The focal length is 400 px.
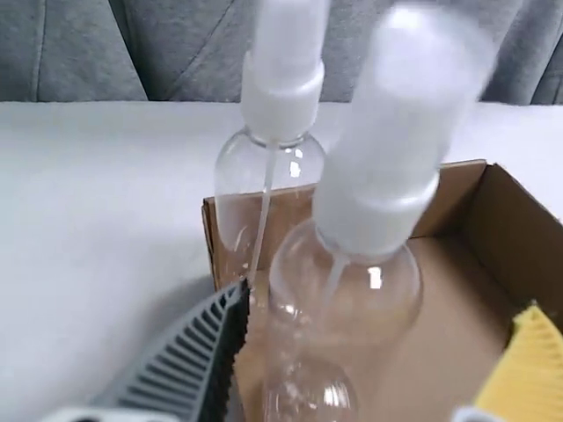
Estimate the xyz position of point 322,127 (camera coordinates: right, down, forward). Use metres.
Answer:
(0.033, -0.072, 0.337)

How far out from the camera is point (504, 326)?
0.677ft

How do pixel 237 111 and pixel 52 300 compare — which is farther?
pixel 237 111

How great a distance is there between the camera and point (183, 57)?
31.7cm

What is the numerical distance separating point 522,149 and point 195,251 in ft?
0.957

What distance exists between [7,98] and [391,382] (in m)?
0.376

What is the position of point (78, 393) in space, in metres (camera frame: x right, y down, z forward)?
(-0.088, 0.078, 0.172)

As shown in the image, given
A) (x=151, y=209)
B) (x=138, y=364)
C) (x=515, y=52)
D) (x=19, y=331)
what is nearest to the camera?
(x=138, y=364)

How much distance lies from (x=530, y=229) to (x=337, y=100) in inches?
8.09

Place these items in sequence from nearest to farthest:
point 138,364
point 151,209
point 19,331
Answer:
point 138,364 → point 19,331 → point 151,209

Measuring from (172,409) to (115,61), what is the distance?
1.020 feet

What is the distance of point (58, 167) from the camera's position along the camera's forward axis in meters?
0.291

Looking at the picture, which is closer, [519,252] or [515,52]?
[519,252]

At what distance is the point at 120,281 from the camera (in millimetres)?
217

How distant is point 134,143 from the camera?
0.320 metres

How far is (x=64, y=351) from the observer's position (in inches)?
7.31

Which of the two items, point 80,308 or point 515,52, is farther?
point 515,52

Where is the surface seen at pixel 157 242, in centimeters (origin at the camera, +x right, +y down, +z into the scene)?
(-7.6, 1.8, 24.1)

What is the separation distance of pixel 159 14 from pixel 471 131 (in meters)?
0.282

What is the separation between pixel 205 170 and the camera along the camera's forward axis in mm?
299

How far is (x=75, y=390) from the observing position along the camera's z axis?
173 mm

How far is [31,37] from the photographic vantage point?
0.968ft
